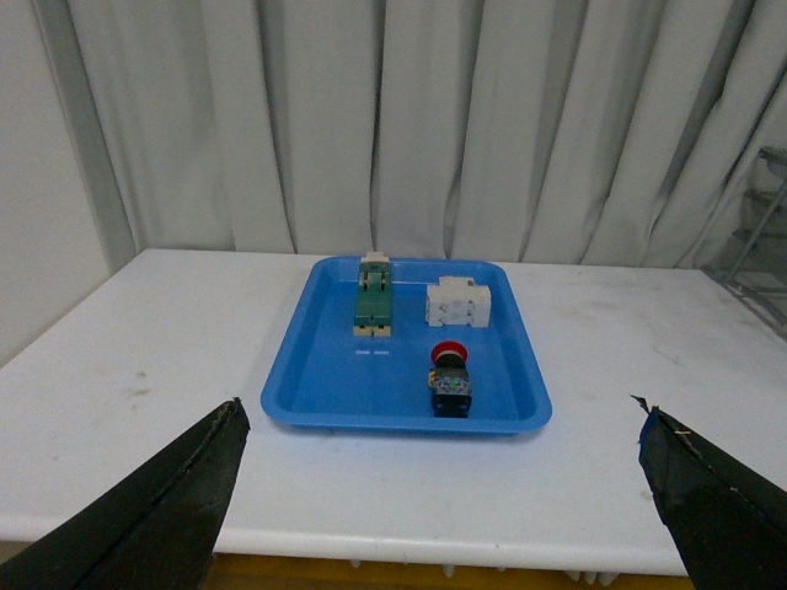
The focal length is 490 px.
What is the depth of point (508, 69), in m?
0.582
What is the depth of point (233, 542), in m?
0.360
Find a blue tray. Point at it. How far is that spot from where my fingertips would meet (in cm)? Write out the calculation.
Where the fingertips would meet: at (436, 406), depth ≈ 10.2 cm
Blue tray: at (335, 377), depth ≈ 51.3 cm
Ahead = object depth − fingertip depth = 51.3 − 10.2 = 41.1 cm
Right of the fingertips ≈ -7.0 cm
Down from the fingertips ≈ 5.7 cm
Distance = √(ahead² + right² + down²) = √(41.1² + (-7.0)² + 5.7²) = 42.1 cm
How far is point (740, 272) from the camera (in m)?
0.692
